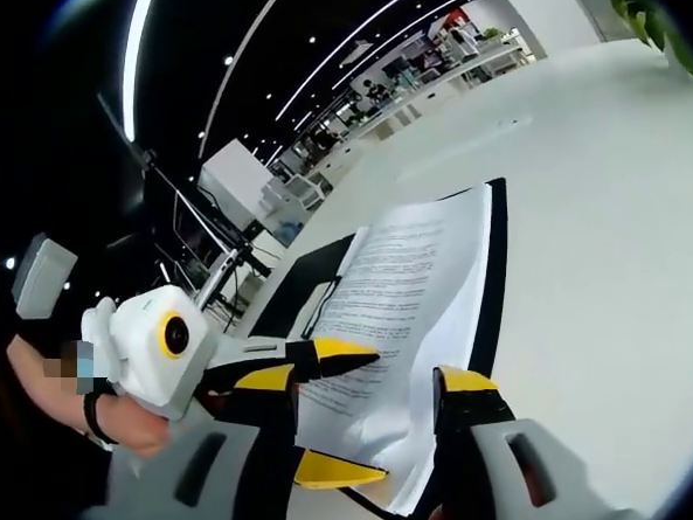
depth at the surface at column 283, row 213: 13.3 ft.
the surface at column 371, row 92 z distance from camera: 15.0 ft.
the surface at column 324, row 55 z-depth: 12.4 ft.
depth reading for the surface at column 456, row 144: 1.3 ft.
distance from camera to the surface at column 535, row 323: 0.4 ft.
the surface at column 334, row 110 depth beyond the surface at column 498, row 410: 15.6 ft.
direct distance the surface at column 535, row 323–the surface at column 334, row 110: 19.1 ft.
